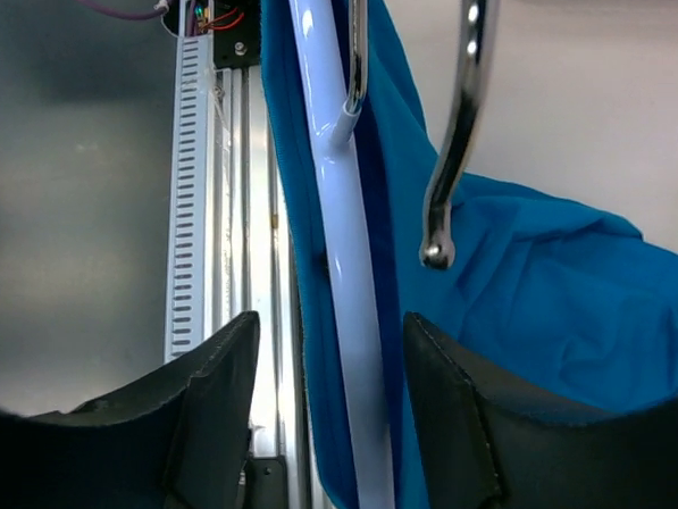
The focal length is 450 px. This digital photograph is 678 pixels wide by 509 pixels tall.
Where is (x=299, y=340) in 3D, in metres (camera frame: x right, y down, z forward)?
(-0.037, 0.080, 0.414)

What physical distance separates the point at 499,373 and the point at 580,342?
0.969 feet

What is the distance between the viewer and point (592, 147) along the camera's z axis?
41.4 cm

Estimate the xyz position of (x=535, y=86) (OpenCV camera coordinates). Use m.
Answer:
(0.193, -0.165, 0.439)

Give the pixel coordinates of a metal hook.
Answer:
(461, 124)

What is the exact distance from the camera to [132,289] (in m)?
0.452

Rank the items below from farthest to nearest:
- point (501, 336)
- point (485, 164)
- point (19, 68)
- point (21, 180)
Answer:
point (19, 68) → point (21, 180) → point (485, 164) → point (501, 336)

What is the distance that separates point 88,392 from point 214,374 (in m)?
0.417

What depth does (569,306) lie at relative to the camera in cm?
35.0

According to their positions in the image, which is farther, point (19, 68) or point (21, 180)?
point (19, 68)

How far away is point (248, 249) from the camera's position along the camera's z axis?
444 millimetres

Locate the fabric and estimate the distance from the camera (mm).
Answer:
[558,295], 355 mm

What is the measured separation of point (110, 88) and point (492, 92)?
0.434m

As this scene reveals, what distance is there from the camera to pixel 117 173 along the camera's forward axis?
49.3 cm

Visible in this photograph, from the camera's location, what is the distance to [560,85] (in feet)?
1.428

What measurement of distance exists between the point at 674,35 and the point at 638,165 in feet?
0.461

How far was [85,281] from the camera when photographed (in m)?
0.464

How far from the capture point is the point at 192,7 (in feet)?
1.775

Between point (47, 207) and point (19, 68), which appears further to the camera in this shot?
point (19, 68)
